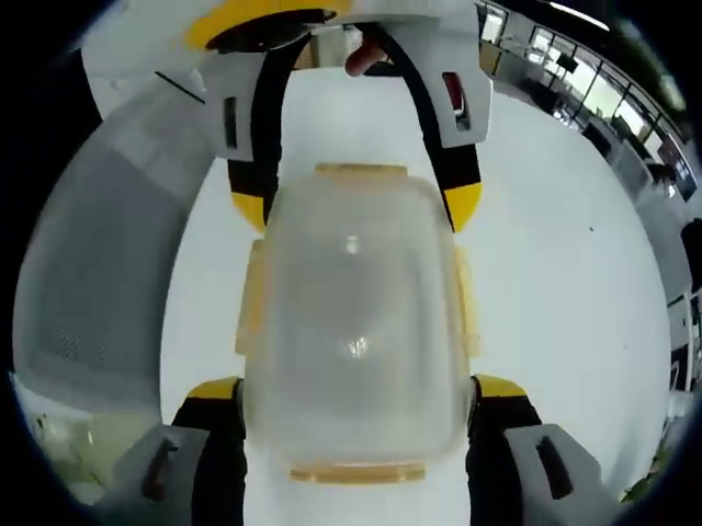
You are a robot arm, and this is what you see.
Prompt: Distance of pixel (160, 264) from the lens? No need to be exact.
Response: Maybe 0.20 m.

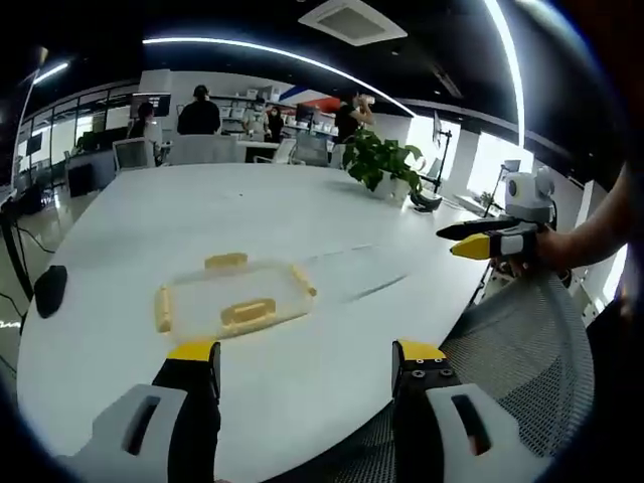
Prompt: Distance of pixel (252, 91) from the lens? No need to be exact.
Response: Maybe 4.49 m.

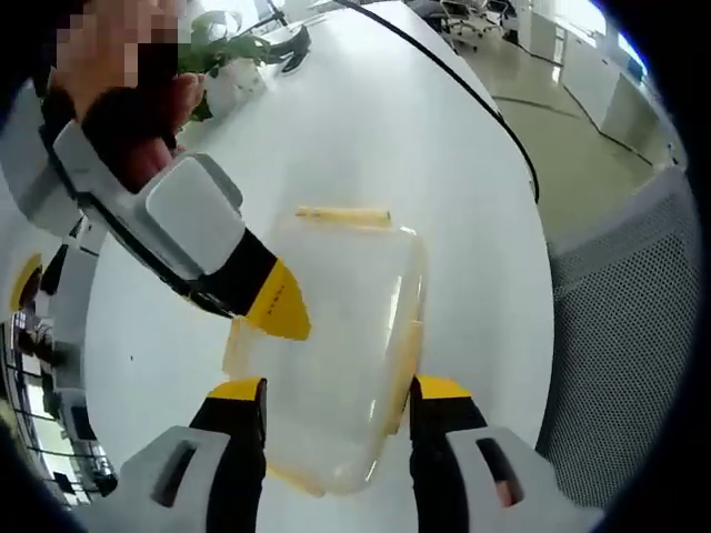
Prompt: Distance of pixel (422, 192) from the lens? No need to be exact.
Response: Maybe 0.22 m.

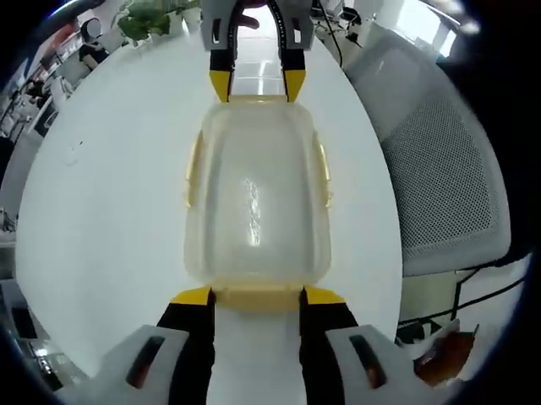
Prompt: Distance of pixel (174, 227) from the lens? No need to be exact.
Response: Maybe 0.18 m.

